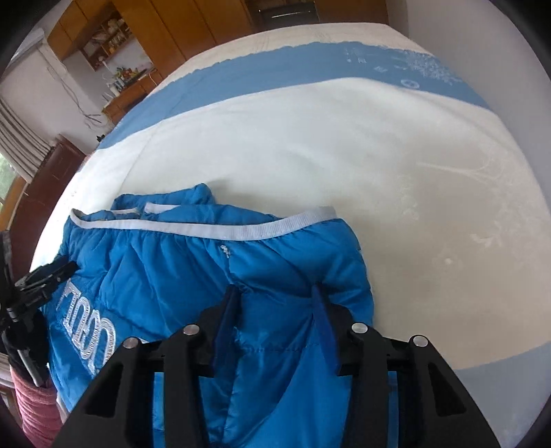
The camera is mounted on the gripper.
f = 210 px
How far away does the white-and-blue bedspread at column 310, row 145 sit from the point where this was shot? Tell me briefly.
20.1 cm.
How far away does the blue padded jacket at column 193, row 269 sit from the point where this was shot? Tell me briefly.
13.3 cm.
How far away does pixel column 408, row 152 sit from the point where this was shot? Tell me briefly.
16.8 cm.
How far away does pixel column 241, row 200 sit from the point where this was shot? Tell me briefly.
19.3 cm.
